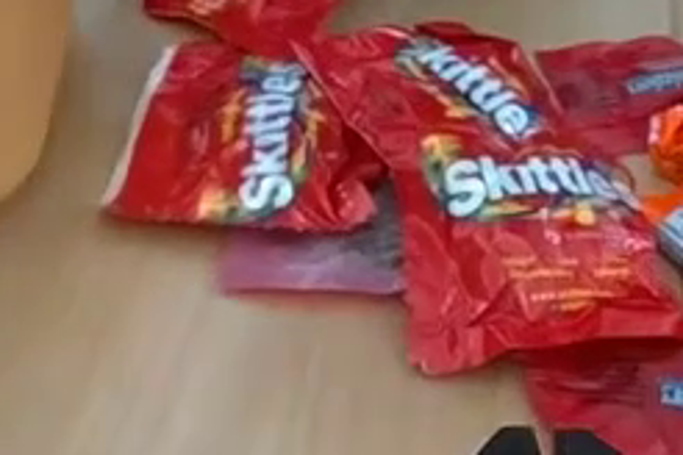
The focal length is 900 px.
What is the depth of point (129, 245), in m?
0.23
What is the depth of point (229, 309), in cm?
22.2
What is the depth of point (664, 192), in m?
0.27
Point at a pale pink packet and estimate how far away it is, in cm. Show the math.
Position in the image: (273, 259)
Edges: (226, 242), (398, 242)
Size in the image = 398 - 226 = 172 px
Physical size ≈ 4.4 cm
Depth = focal length · physical size / size in the image = 900 · 4.4 / 172 = 23.0 cm
